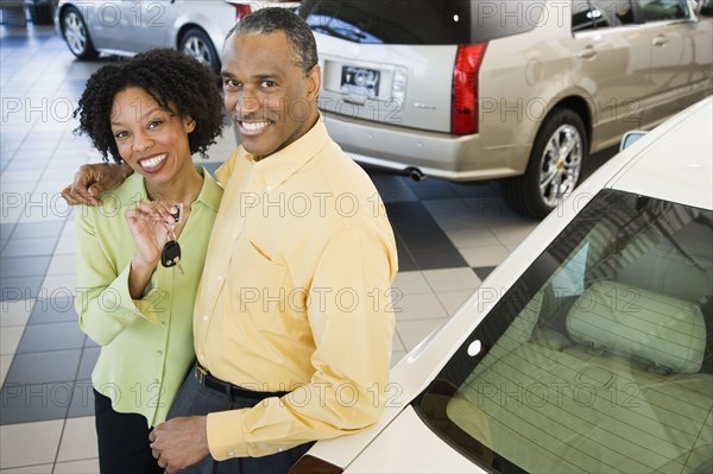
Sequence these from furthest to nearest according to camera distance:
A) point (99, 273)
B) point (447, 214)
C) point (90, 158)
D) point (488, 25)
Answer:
point (90, 158) → point (447, 214) → point (488, 25) → point (99, 273)

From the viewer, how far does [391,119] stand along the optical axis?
177 inches

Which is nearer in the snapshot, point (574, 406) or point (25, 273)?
point (574, 406)

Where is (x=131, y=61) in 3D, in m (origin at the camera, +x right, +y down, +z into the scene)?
(-0.52, -0.41, 1.87)

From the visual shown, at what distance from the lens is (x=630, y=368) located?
1.75 m

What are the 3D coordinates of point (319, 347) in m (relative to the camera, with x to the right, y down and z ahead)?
(-0.07, 0.20, 1.48)

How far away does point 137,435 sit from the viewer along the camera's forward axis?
6.61ft

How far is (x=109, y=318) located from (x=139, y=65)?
577 mm

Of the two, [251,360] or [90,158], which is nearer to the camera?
[251,360]

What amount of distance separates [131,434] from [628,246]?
1302 millimetres

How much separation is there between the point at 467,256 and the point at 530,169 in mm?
682

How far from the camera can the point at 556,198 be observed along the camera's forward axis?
5.11m

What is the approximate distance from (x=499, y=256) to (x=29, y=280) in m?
2.63

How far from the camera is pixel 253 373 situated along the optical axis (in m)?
1.65

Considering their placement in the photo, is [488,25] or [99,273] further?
[488,25]

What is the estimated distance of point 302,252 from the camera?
4.93 ft

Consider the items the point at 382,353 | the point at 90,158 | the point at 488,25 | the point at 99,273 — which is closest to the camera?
the point at 382,353

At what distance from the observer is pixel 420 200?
5.46m

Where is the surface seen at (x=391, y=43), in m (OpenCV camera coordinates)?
(0.19, -1.07, 4.47)

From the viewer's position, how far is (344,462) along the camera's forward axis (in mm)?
1572

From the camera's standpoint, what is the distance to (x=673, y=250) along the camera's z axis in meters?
1.87

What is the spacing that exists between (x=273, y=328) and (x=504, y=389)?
0.55m

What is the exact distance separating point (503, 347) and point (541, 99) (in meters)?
3.05
